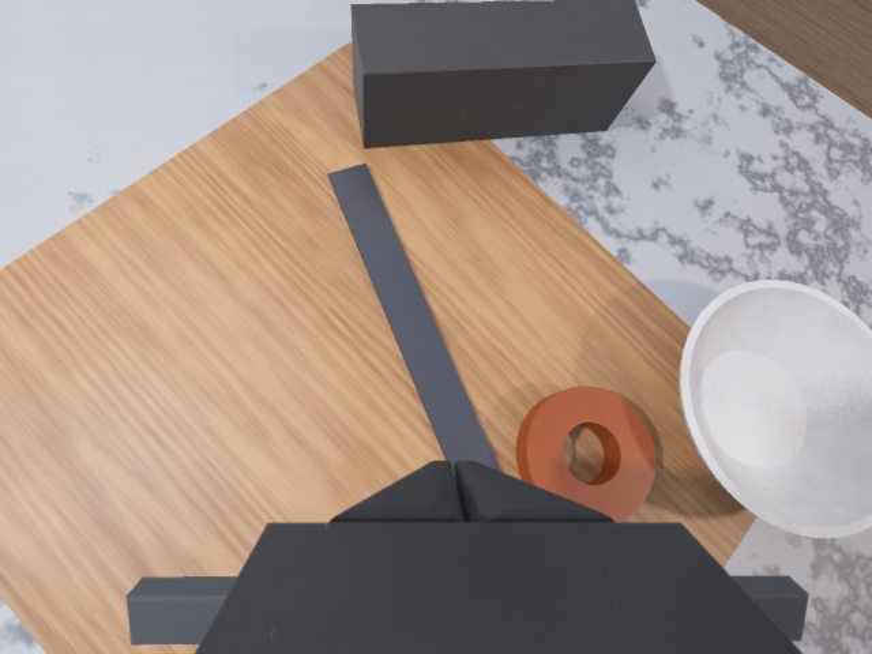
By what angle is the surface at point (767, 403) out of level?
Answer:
~0°
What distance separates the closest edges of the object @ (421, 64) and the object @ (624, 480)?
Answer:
~7 inches
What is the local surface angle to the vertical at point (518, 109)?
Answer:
~0°
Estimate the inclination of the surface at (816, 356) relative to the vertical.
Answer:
~45°
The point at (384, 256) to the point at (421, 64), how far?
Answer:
~4 inches
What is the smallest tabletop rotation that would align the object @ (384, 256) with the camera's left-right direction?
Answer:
~67°
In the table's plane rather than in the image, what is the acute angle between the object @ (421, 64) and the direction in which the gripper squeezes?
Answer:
~11°
